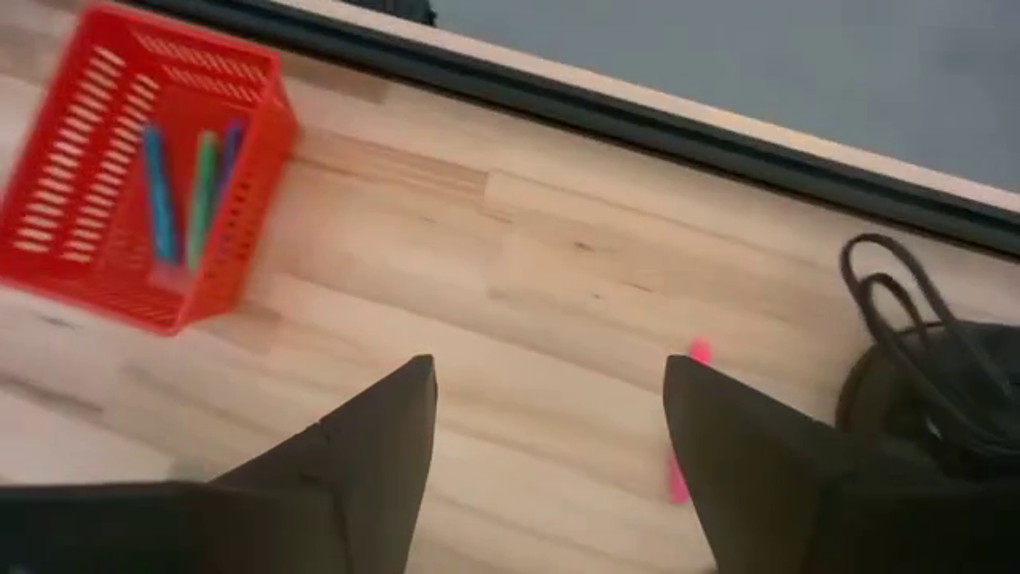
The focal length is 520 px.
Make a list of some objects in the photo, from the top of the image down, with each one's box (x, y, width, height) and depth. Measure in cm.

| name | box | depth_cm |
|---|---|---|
| red plastic basket | [0, 3, 296, 332] | 28.6 |
| blue marker | [212, 120, 32, 89] | 31.1 |
| blue marker | [142, 124, 38, 141] | 30.1 |
| green marker | [186, 131, 31, 140] | 30.5 |

